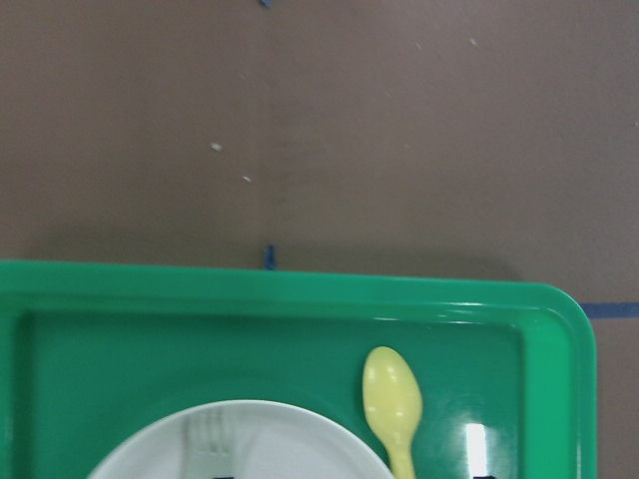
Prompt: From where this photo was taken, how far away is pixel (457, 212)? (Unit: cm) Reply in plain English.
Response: The camera sees pixel (457, 212) at a depth of 28.2 centimeters.

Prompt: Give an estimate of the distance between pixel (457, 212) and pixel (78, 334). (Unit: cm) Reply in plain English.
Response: The direct distance between pixel (457, 212) and pixel (78, 334) works out to 22.3 centimeters.

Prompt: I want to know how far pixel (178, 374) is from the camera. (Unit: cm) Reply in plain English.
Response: The estimated depth of pixel (178, 374) from the camera is 24.9 centimeters.

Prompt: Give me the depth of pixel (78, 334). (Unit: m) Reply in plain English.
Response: The camera is separated from pixel (78, 334) by 0.241 meters.

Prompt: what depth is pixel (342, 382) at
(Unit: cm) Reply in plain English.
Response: Pixel (342, 382) lies at roughly 26.4 centimeters from the camera.

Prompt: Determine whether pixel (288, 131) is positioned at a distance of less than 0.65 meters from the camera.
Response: yes

